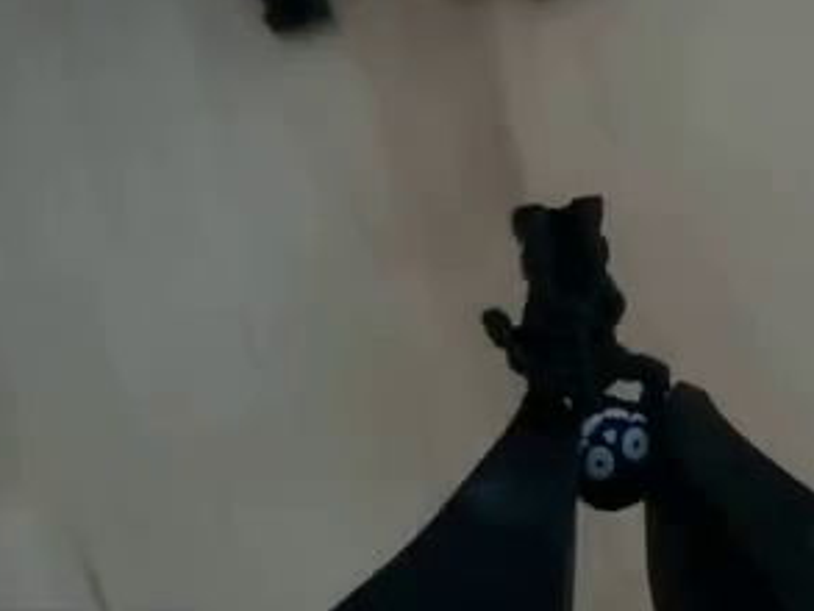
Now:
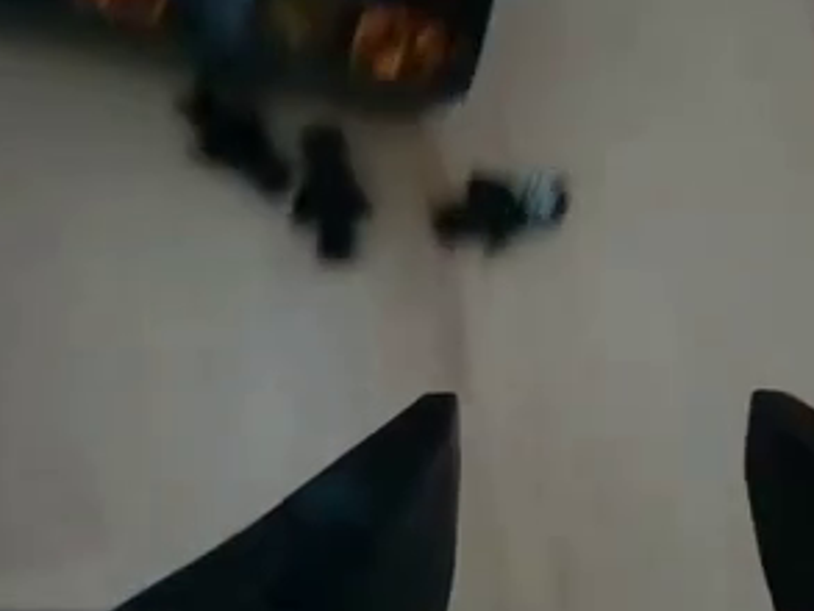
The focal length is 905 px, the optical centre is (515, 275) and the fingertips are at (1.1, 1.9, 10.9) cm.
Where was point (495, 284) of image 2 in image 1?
[546, 31]
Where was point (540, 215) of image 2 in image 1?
out of view
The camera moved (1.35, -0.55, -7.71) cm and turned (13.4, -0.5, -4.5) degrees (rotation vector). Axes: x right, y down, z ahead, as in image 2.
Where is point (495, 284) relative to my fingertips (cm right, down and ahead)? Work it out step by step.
In image 1: (546, 31)
Lens distortion: small
Corrected for the turn = (546, 31) rotated by (-13.4, 0.5, 4.5) degrees = (563, 251)
Shift in x = 563 - 495 = 68 px
Pixels from centre = 563 - 515 = 48 px
Depth = (focal length * move right - pixels from centre * move ahead) / shift = (905 * 1.35 - 48 * (-7.71)) / 68 = (1221.75 - (-370.08)) / 68 = 1591.83 / 68 = 23.4 cm
Right of the camera = (x - centre x) * depth / focal length = (495 - 515) * 23.4 / 905 = -0.5 cm
Down from the camera = (y - centre y) * depth / focal length = (284 - 275) * 23.4 / 905 = 0.2 cm
From the fingertips = (right, down, depth) - fingertips = (-0.5, 0.2, 23.4) - (1.1, 1.9, 10.9) = (-1.6, -1.7, 12.5) cm
Between the fingers? no
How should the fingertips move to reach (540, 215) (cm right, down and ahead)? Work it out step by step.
In image 1: out of view, so can't triangulate
Estimated depth ≈ 23.3 cm
Right of the camera = (x - centre x) * depth / focal length = (540 - 515) * 23.3 / 905 = 0.6 cm
Down from the camera = (y - centre y) * depth / focal length = (215 - 275) * 23.3 / 905 = -1.5 cm
From the fingertips = (right, down, depth) - fingertips = (0.6, -1.5, 23.3) - (1.1, 1.9, 10.9) = (-0.5, -3.4, 12.4) cm
Between the fingers? no
